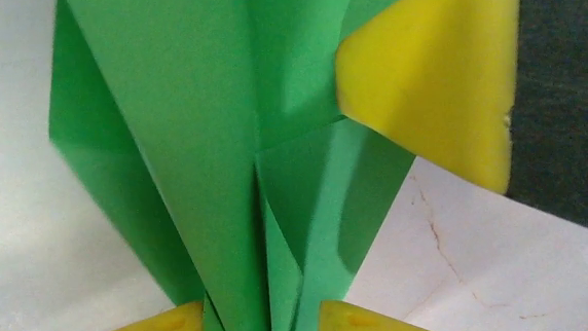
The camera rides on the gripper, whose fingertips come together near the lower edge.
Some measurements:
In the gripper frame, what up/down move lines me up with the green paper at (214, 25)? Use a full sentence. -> In the end effector's frame, the vertical correction needed to align with the green paper at (214, 25) is 0.064 m up.
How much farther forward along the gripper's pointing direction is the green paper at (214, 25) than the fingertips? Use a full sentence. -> In the gripper's forward direction, the gap from the tips to the green paper at (214, 25) measures 0.007 m.
